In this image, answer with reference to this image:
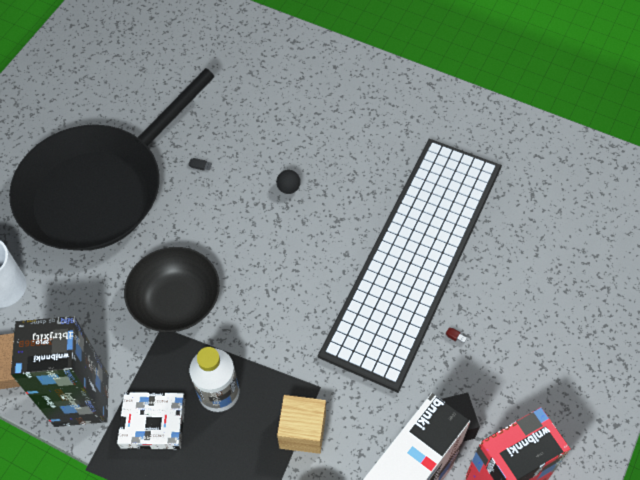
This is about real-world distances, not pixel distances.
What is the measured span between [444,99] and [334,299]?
0.433 metres

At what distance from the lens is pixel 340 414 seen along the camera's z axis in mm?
1321

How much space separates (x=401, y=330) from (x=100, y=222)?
51.6 centimetres

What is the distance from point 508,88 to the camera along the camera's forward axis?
96.17 inches

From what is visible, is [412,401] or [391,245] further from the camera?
[391,245]

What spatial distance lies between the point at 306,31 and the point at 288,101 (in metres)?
0.165

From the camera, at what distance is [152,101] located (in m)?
1.610

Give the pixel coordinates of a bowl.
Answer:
[171, 289]

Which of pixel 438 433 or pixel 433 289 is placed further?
pixel 433 289

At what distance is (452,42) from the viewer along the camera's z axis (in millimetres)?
2526

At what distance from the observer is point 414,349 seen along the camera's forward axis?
1354 mm

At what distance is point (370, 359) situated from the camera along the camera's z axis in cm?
134.4

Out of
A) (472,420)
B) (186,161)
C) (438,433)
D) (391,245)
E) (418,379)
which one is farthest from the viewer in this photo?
(186,161)

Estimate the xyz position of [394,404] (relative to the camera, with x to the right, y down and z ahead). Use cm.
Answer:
(10.8, 23.8, 132.7)

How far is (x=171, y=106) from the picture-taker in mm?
1530

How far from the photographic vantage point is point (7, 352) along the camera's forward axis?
4.410 feet

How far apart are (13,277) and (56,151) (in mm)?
256

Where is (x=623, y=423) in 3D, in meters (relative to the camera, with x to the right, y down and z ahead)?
(0.432, 0.261, 1.308)

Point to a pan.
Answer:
[92,181]
